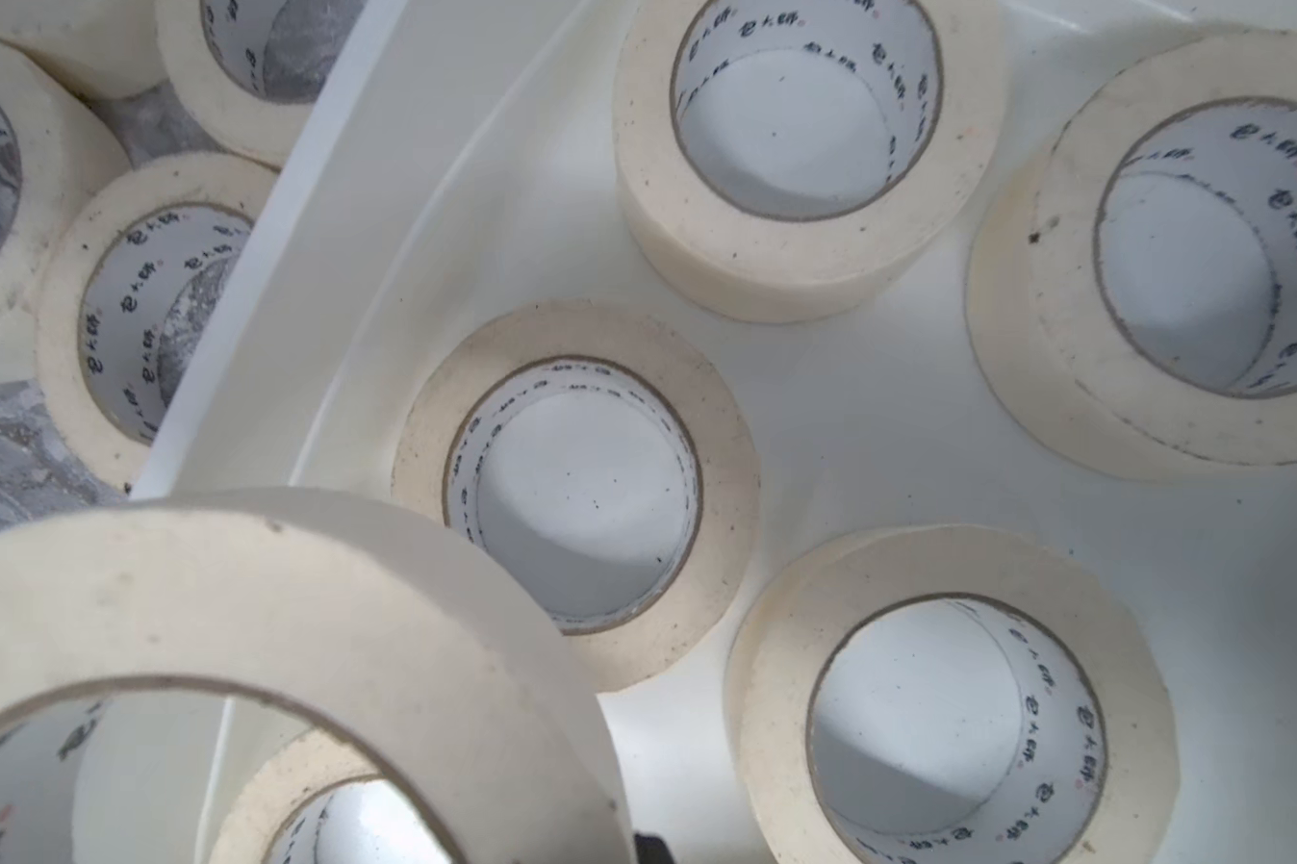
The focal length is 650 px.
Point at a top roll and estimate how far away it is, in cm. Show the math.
Location: (774, 246)
Edge pixels: (614, 133), (998, 133)
Apparent size = 998 - 614 = 384 px
Physical size ≈ 11.8 cm
Distance from the camera = focal length · physical size / apparent size = 650 · 11.8 / 384 = 20.0 cm
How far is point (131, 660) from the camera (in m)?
0.073
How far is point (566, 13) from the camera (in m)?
0.226
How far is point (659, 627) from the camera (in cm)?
19.7
